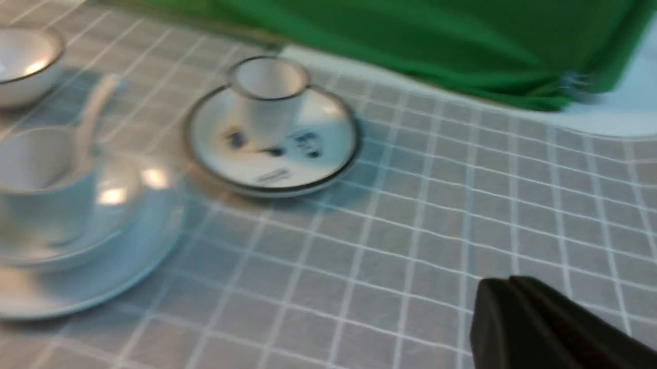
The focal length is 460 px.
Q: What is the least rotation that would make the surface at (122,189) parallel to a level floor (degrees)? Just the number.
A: 25
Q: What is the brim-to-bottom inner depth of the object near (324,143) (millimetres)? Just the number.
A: 17
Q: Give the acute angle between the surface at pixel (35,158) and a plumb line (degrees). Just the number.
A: 37
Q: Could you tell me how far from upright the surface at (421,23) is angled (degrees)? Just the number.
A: 4
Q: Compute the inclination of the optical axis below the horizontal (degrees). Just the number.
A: 46
